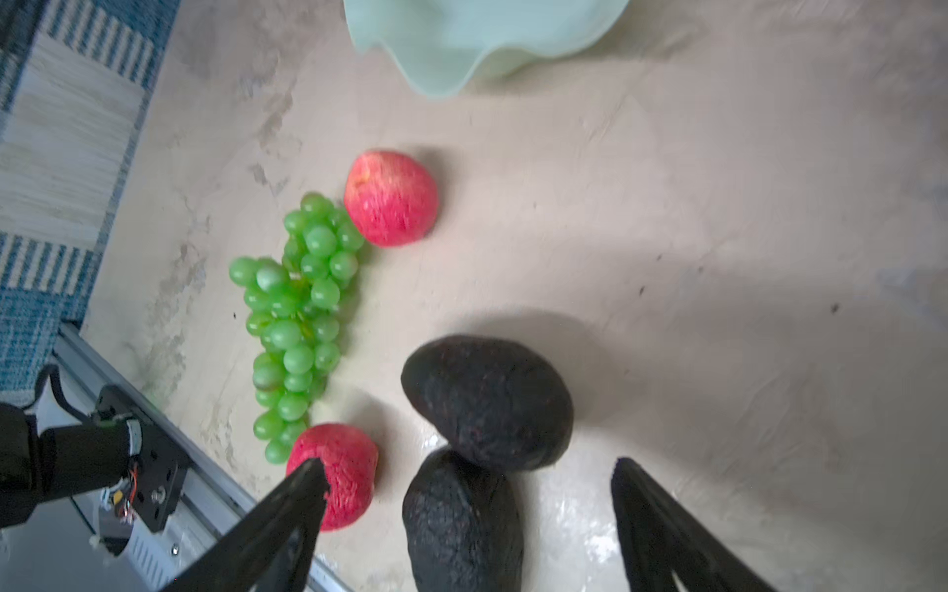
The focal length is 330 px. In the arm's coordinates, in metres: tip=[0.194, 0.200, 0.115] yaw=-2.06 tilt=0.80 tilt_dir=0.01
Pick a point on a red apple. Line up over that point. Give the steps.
Red apple: pixel (390, 186)
Where the gripper would land: (516, 447)
Gap right in the image ≈ -0.073 m
Gap up in the image ≈ 0.129 m
Image right, in the arm's axes = (cos(yaw), sin(yaw)) = (cos(-2.06), sin(-2.06)) = (-0.470, -0.883)
Image up, in the arm's axes = (-sin(yaw), cos(yaw)) = (0.883, -0.470)
Move = gap right × image right + gap up × image up = -0.073 × (-0.470, -0.883) + 0.129 × (0.883, -0.470) = (0.148, 0.004) m
Goal = tip + move = (0.194, 0.200) + (0.148, 0.004) = (0.342, 0.204) m
Length of the move = √(0.148² + 0.004²) = 0.148 m
Already lined up (within 0.02 m)? 0.148 ≥ 0.02, so no
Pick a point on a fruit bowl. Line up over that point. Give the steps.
Fruit bowl: pixel (446, 40)
Where the gripper would land: (516, 447)
Gap right in the image ≈ -0.058 m
Gap up in the image ≈ 0.255 m
Image right, in the arm's axes = (cos(yaw), sin(yaw)) = (cos(-2.06), sin(-2.06)) = (-0.470, -0.883)
Image up, in the arm's axes = (-sin(yaw), cos(yaw)) = (0.883, -0.470)
Move = gap right × image right + gap up × image up = -0.058 × (-0.470, -0.883) + 0.255 × (0.883, -0.470) = (0.252, -0.069) m
Goal = tip + move = (0.194, 0.200) + (0.252, -0.069) = (0.446, 0.131) m
Length of the move = √(0.252² + (-0.069)²) = 0.261 m
Already lined up (within 0.02 m)? 0.261 ≥ 0.02, so no
